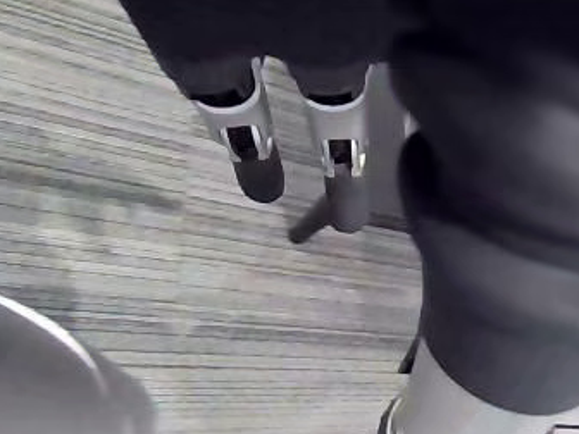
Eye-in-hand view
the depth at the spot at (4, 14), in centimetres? Seen from the camera, the spot at (4, 14) lies at a depth of 64.4cm.
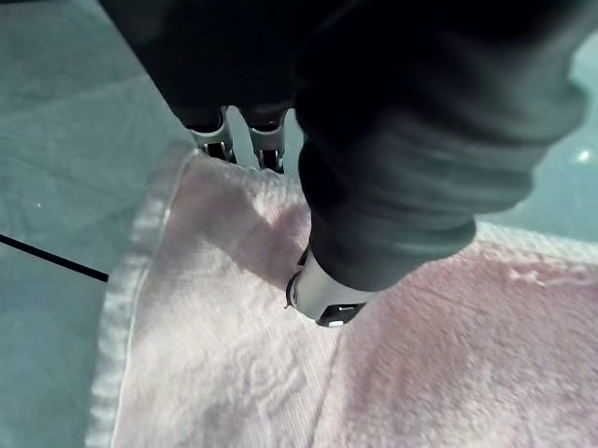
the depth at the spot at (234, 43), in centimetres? Seen from the camera, the spot at (234, 43) lies at a depth of 7.4cm.
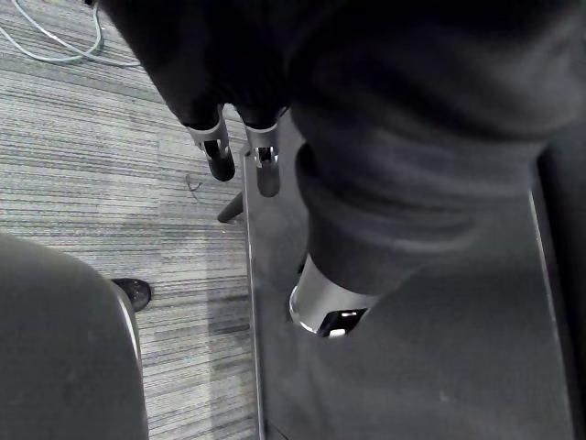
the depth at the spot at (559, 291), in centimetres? Seen from the camera, the spot at (559, 291) lies at a depth of 11.9cm.
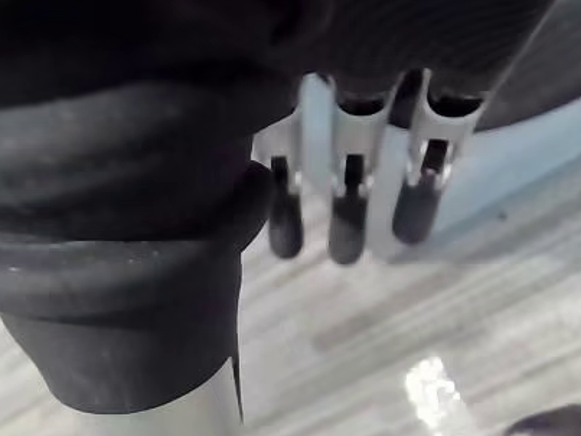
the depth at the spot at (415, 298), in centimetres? Seen from the camera, the spot at (415, 298) lies at a depth of 58.0cm.
